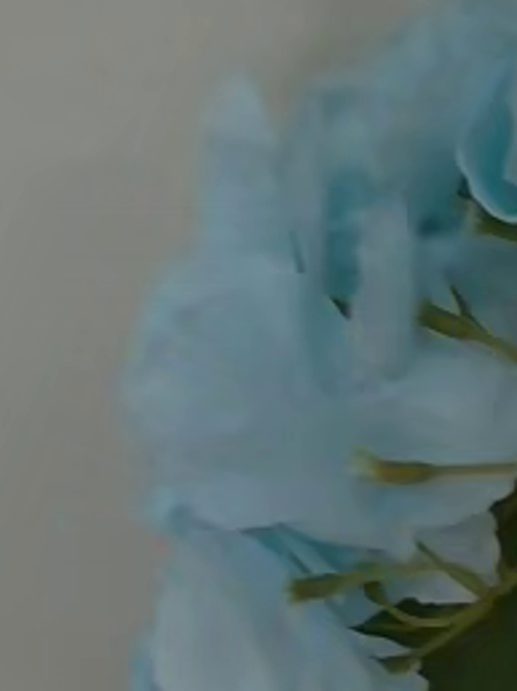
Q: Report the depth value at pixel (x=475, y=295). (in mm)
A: around 172 mm
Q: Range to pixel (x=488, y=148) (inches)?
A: around 6.0 in
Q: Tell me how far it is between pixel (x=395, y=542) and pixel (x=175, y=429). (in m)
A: around 0.046 m
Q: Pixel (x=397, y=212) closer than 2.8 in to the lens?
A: nope
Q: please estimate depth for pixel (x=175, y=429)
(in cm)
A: around 15.1 cm
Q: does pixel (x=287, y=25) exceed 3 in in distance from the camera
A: yep
